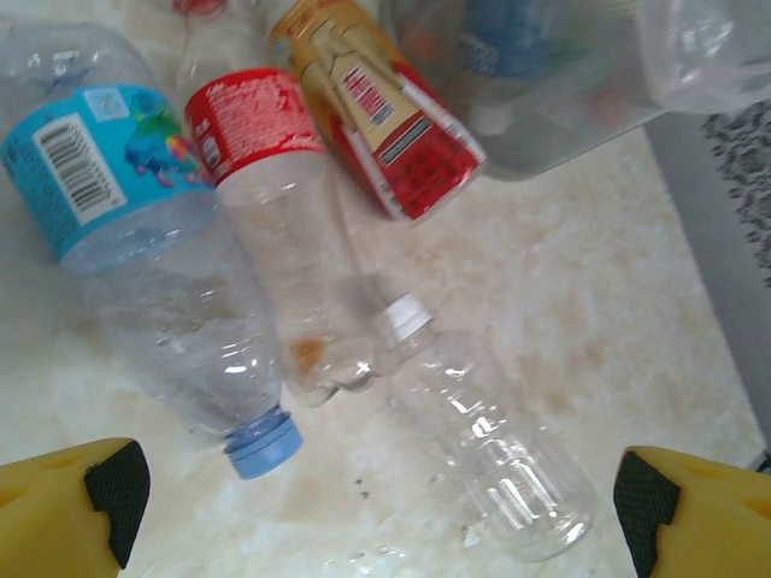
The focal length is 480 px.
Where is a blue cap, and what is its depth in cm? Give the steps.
Pixel: (263, 443)
Edge pixels: (232, 463), (295, 423)
Apparent size = sqrt((295 - 232)^2 + (463 - 423)^2) = 75 px
Real size: about 3.0 cm
Distance from the camera = focal length * real size / apparent size = 480 * 3.0 / 75 = 19.2 cm
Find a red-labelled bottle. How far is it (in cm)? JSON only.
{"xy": [283, 240], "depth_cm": 28.0}
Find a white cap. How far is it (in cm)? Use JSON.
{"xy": [407, 317], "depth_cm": 26.6}
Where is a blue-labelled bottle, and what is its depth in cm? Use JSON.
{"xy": [134, 205], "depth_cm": 17.3}
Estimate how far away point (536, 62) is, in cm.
29.3
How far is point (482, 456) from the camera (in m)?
0.299
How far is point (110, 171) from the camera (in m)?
0.172
